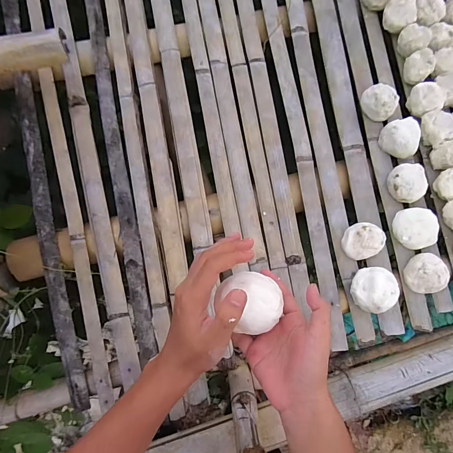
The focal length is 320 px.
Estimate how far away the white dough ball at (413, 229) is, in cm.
68.6
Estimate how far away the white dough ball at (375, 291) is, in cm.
66.3
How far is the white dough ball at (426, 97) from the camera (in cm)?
73.3
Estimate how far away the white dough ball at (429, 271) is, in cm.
67.1
